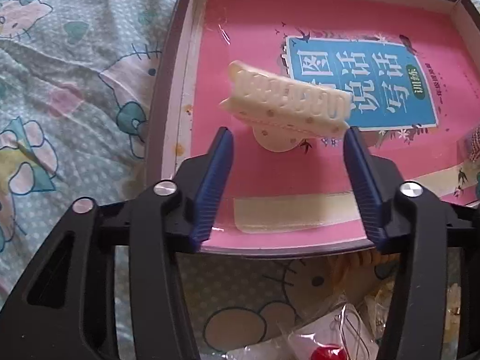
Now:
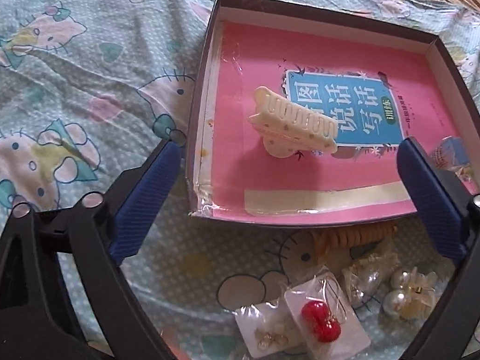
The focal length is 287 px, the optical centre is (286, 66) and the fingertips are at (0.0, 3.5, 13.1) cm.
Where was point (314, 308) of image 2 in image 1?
[327, 356]
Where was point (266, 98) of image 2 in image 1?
[239, 75]
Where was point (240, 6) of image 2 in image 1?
out of view
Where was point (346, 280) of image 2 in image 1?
[369, 311]
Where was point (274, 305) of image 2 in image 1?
[276, 345]
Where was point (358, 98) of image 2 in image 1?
[378, 68]
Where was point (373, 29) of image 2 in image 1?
out of view
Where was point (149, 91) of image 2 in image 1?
[112, 74]
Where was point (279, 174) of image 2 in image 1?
[279, 175]
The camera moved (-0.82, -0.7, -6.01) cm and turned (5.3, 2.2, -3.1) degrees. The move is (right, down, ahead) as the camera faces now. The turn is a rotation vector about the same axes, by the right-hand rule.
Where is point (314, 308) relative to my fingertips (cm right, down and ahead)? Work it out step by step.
Same point in image 1: (327, 356)
Lens distortion: too large to triangulate
Estimated depth ≈ 12.4 cm
Right of the camera ≈ 1.7 cm
Down from the camera ≈ 14.4 cm
Offset = (right, down, depth) - fingertips = (1.7, 14.4, 12.4) - (0.0, 3.5, 13.1) = (1.7, 10.9, -0.7) cm
Between the fingers? no
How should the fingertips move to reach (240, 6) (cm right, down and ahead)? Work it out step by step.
Same point in image 1: out of view, so can't triangulate
Estimated depth ≈ 30.4 cm
Right of the camera ≈ -5.0 cm
Down from the camera ≈ -6.5 cm
Offset = (right, down, depth) - fingertips = (-5.0, -6.5, 30.4) - (0.0, 3.5, 13.1) = (-5.0, -10.0, 17.3) cm
Between the fingers? no
